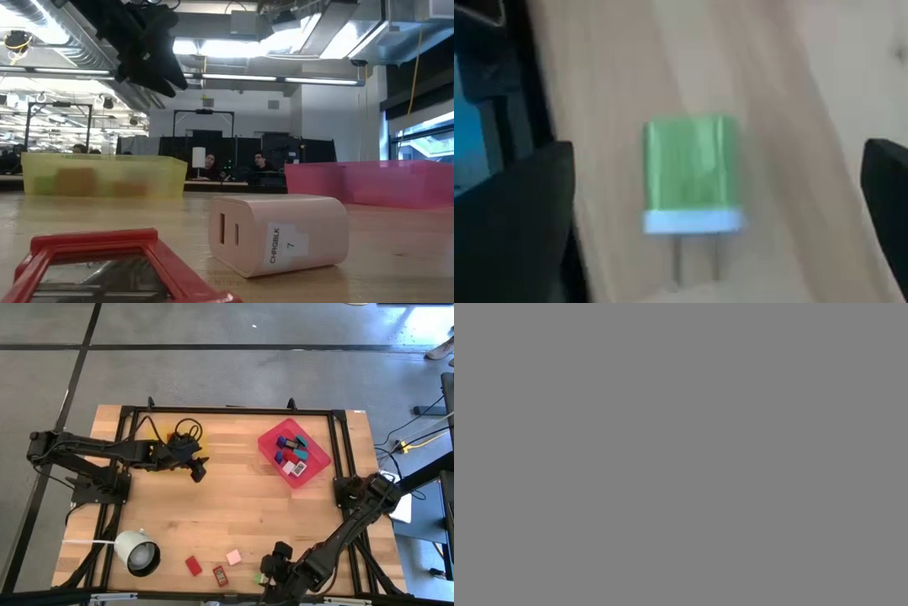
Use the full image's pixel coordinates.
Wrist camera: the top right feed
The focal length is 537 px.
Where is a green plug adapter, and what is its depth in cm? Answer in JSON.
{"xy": [690, 172], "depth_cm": 16.0}
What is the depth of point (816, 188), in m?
0.177
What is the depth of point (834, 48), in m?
0.184
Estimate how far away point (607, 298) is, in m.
0.187
